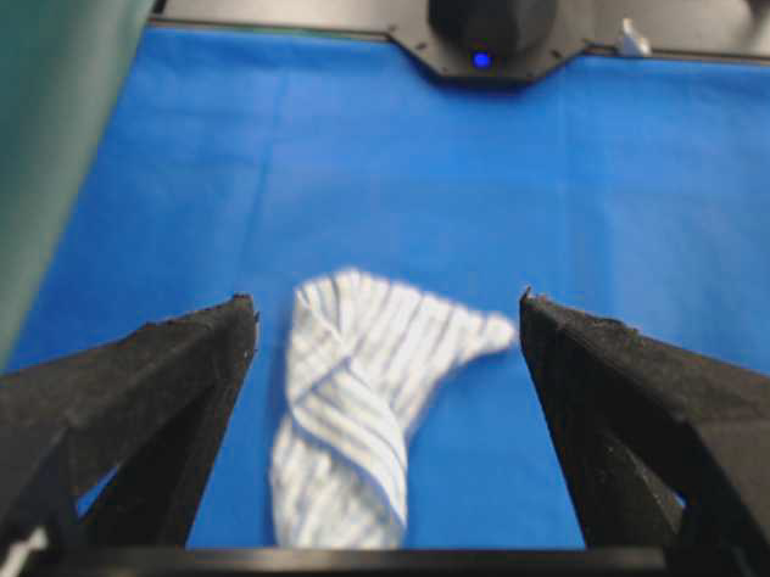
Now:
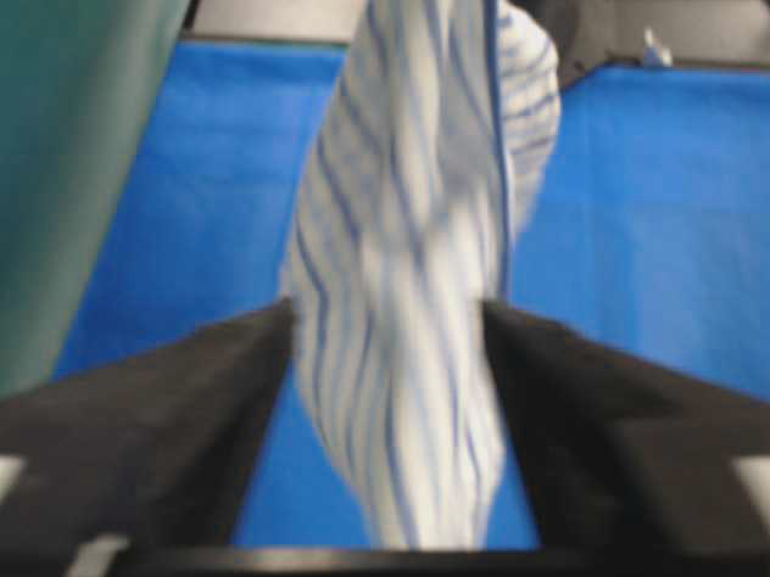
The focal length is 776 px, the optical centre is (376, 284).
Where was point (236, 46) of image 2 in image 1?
[208, 31]
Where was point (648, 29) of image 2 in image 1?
[626, 19]
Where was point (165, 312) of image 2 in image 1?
[127, 298]
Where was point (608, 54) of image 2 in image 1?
[585, 43]
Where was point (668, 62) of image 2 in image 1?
[646, 52]
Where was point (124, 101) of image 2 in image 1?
[89, 82]
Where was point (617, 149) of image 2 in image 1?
[594, 136]
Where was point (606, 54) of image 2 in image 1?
[583, 43]
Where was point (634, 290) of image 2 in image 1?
[611, 277]
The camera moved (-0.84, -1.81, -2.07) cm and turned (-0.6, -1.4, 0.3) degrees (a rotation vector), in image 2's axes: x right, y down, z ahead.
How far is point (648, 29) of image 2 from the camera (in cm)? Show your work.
Match in image 1: (626, 19)
Lens distortion: small
Corrected for the turn = (626, 19) rotated by (0.6, 1.4, -0.3) degrees = (647, 6)
Disparity in y = 6 − 29 = -23 px
Pixels from centre = 6 − 284 = -278 px
Depth = (focal length × move down − pixels from centre × move ahead) ÷ disparity = (776 × (-1.81) − (-278) × (-2.07)) ÷ (-23) = (-1404.56 − 575.46) ÷ (-23) = -1980.02 ÷ (-23) = 86.1 cm
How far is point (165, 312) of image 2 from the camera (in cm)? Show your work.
Match in image 1: (127, 298)
Lens distortion: small
Corrected for the turn = (127, 298) rotated by (0.6, 1.4, -0.3) degrees = (148, 291)
Disparity in y = 291 − 312 = -21 px
Pixels from centre = 291 − 284 = 7 px
Depth = (focal length × move down − pixels from centre × move ahead) ÷ disparity = (776 × (-1.81) − 7 × (-2.07)) ÷ (-21) = (-1404.56 − (-14.49)) ÷ (-21) = -1390.07 ÷ (-21) = 66.2 cm
